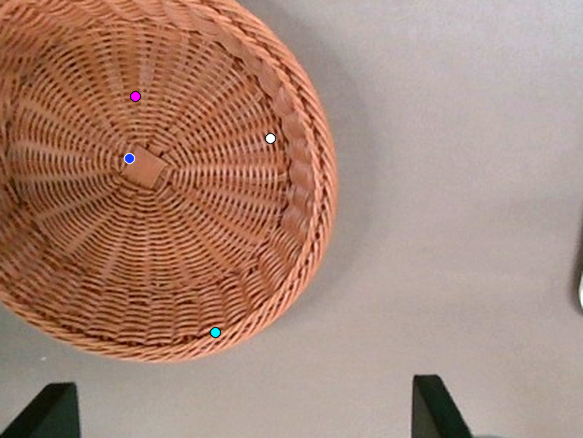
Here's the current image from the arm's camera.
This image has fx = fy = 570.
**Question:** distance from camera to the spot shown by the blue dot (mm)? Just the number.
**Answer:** 444

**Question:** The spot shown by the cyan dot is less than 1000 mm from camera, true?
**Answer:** Yes

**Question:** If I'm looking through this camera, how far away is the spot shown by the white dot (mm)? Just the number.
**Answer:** 433

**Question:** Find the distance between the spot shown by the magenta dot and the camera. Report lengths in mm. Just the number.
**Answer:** 425

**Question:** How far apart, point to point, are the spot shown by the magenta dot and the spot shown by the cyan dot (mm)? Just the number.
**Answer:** 189

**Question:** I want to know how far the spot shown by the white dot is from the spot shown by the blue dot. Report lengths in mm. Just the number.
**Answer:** 110

